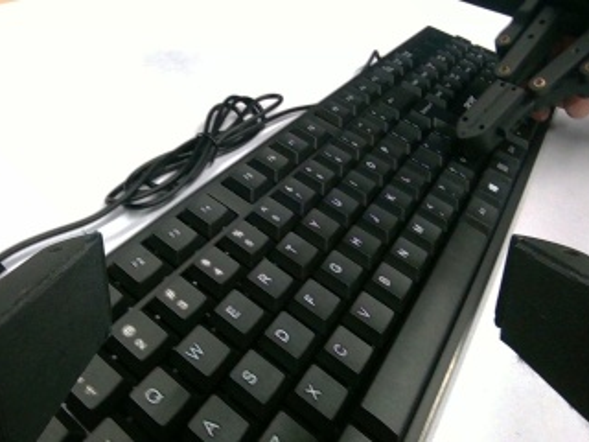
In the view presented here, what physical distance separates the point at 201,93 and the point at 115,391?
20.8 centimetres

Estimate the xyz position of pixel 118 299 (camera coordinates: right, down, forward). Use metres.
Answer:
(-0.062, 0.027, 0.135)

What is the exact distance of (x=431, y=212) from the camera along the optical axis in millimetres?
200

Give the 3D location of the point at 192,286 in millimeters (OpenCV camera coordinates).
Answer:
(-38, 24, 144)

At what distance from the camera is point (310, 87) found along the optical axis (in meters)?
0.30

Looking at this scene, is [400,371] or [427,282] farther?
[427,282]

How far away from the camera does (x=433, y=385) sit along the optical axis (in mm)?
144

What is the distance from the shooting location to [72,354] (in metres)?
0.07

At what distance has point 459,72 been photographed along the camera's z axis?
321 millimetres

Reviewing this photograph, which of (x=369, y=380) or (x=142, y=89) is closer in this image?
(x=369, y=380)

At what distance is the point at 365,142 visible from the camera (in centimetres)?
22.6

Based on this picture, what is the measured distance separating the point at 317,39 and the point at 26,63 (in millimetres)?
236

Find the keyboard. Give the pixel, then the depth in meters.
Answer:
(310, 267), 0.165 meters

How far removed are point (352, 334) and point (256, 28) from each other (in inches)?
12.06

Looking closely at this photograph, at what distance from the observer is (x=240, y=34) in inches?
13.51

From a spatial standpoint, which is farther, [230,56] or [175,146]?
[230,56]

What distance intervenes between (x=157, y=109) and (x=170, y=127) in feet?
0.07

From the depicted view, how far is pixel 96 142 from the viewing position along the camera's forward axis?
217 millimetres

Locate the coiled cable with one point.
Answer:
(190, 157)
